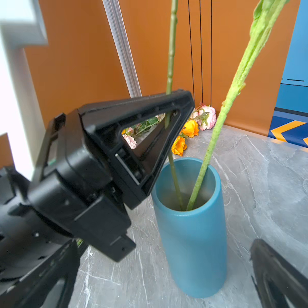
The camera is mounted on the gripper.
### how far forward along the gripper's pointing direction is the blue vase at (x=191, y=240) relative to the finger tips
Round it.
Approx. 5 cm.

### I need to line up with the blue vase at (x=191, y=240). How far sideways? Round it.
Right: 3 cm.

